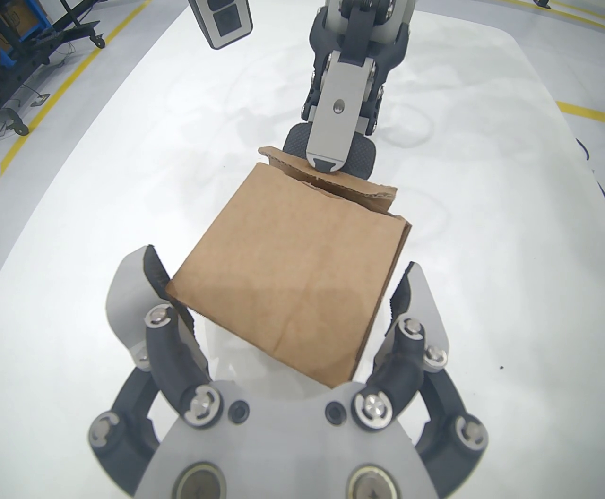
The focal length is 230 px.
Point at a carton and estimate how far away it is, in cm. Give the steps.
Pixel: (293, 267)
Endpoints: (220, 212), (382, 298)
Span in the image = sqrt((382 - 220)^2 + (298 - 212)^2) = 183 px
Real span ≈ 8.3 cm
Depth = focal length * real span / span in the image = 230 * 8.3 / 183 = 10.4 cm
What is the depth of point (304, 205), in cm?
11.0
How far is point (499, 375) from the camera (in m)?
0.146
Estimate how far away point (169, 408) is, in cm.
14.0
